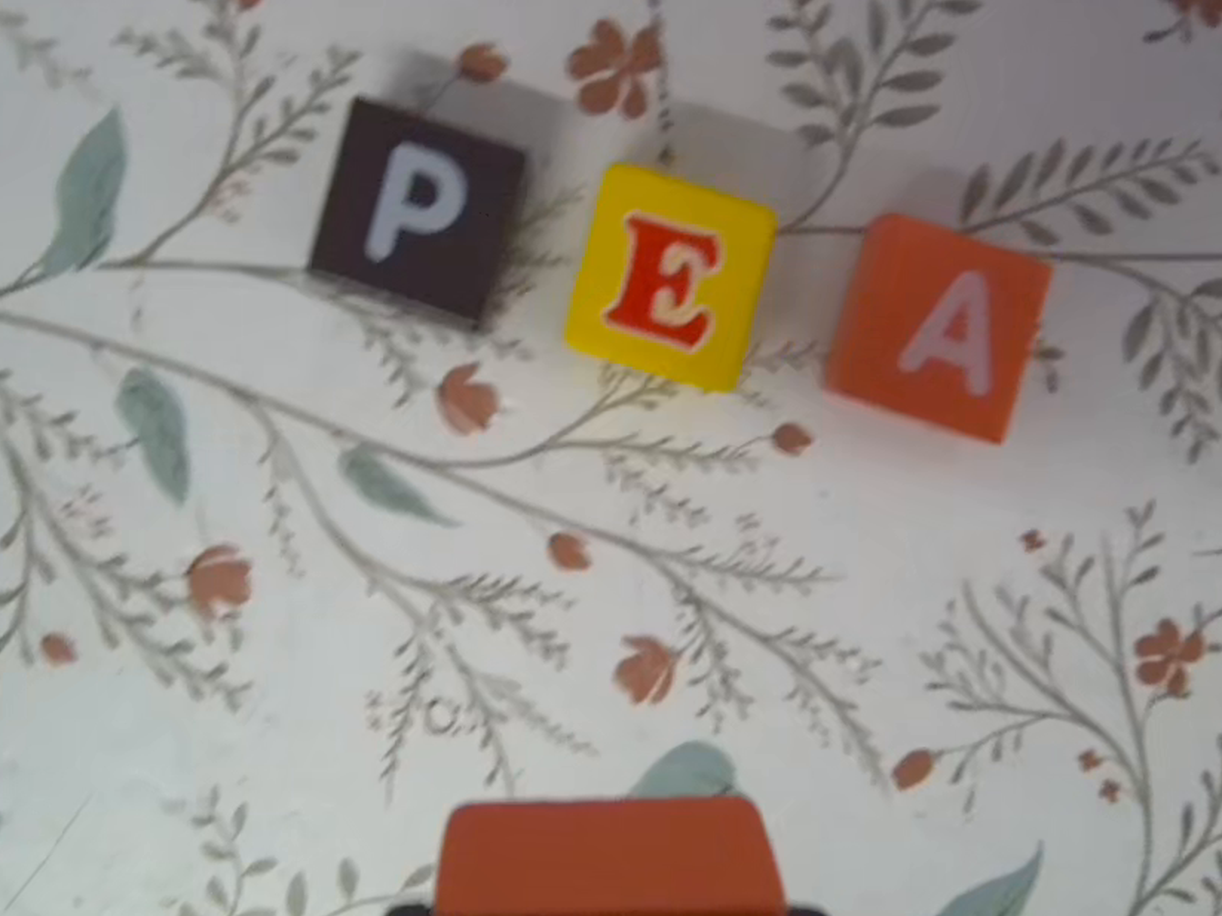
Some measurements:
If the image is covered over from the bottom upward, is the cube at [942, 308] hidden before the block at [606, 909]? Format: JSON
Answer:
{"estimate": "no"}
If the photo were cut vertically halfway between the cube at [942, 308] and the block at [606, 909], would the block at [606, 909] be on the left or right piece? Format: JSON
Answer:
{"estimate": "left"}
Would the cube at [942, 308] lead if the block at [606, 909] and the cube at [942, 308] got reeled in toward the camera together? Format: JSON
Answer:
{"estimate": "no"}
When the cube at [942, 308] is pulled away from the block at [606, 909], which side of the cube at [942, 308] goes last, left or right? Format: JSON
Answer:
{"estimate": "left"}
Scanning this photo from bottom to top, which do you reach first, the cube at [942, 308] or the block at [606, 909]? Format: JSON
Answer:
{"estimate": "the block"}
